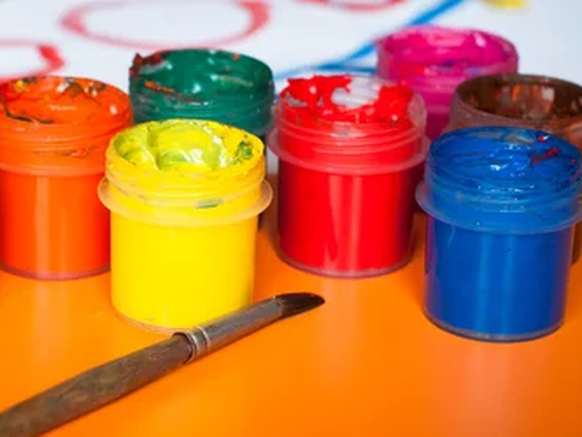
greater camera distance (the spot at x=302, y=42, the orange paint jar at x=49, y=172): the spot at x=302, y=42
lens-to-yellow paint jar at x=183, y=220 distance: 420 millimeters
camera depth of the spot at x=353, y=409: 401 millimeters
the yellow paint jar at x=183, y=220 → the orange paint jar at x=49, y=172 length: 39 millimeters
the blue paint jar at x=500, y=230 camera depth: 418 millimeters
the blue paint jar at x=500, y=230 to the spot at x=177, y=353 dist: 73 millimeters
